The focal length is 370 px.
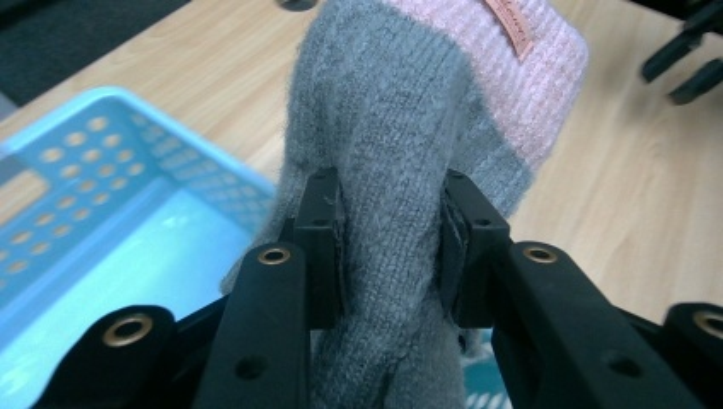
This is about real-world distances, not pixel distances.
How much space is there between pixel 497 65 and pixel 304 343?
0.340ft

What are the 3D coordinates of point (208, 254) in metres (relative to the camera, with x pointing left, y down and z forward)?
(0.108, 0.035, 0.261)

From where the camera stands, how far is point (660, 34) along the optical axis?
0.433 meters

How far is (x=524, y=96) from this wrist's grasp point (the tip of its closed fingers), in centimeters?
6.1

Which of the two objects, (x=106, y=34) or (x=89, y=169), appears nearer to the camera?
(x=89, y=169)

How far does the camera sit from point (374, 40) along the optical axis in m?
0.106

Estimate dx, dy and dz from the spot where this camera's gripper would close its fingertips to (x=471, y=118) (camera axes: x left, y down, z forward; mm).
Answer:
(-30, -22, 8)

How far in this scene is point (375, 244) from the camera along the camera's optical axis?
91 millimetres

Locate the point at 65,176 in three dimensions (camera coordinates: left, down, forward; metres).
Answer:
(0.180, -0.017, 0.224)

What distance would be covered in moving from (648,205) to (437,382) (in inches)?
12.39

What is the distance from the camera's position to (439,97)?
3.85 inches

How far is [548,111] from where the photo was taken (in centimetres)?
12.7

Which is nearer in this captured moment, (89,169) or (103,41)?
(89,169)

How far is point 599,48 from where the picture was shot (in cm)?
41.1

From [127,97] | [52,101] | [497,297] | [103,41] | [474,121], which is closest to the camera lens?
[497,297]

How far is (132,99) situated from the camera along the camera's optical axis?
0.719ft

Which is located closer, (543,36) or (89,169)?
(543,36)

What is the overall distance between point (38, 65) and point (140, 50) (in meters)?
1.186

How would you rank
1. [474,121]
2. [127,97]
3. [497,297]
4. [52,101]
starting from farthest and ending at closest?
[52,101] > [127,97] > [474,121] > [497,297]

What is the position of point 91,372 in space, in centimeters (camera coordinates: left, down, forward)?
(3.8, 2.4, 5.2)

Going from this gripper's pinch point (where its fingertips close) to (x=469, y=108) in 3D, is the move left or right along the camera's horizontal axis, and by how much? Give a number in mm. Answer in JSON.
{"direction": "right", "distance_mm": 29}

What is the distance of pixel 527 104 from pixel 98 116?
0.235 m

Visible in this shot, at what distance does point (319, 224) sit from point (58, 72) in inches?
59.35

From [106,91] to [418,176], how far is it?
0.707 ft

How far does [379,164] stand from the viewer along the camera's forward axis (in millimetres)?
94

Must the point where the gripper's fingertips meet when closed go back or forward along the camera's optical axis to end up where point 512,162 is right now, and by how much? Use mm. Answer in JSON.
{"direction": "forward", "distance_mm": 18}

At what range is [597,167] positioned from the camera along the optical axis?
32.5 cm
